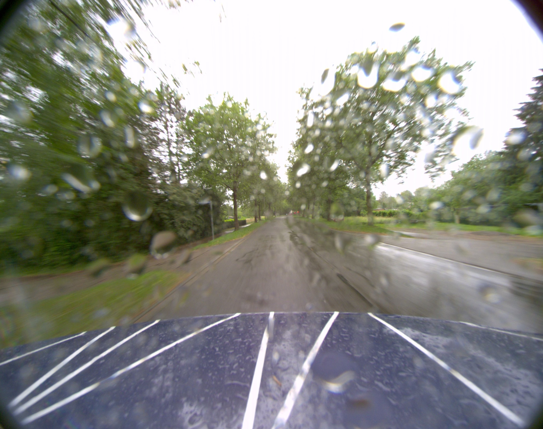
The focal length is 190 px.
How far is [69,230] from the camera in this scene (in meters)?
12.8

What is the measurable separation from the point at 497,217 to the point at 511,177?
982 cm

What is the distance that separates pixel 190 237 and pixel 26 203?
14.1 metres

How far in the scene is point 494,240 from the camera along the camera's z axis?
13386 millimetres

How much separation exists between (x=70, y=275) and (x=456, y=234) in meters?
29.5

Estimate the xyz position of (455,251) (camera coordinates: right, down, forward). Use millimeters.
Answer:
(7187, 1352, 7490)

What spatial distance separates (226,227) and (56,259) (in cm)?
3002

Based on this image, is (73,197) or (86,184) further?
(73,197)

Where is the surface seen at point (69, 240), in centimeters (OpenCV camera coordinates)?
(-1347, 157, 1263)

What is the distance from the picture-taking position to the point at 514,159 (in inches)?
1073

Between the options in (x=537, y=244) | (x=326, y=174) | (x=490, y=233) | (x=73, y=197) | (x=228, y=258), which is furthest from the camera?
(x=326, y=174)

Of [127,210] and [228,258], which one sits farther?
[127,210]

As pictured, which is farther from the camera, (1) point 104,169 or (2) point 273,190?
(2) point 273,190

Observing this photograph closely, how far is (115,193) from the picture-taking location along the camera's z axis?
13012mm

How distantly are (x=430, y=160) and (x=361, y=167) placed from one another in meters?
5.40

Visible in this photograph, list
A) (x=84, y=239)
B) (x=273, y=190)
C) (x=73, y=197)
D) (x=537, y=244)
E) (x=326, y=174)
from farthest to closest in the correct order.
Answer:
(x=273, y=190) → (x=326, y=174) → (x=73, y=197) → (x=84, y=239) → (x=537, y=244)

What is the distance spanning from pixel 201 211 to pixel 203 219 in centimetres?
219

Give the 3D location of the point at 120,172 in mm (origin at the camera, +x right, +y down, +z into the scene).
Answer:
(-10725, -3134, 13454)

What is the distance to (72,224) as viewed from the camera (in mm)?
13793

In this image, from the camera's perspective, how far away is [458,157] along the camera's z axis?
15599 millimetres

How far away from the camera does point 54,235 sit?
11440 millimetres

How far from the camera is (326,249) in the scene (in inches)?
338

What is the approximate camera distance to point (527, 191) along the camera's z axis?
70.4 ft
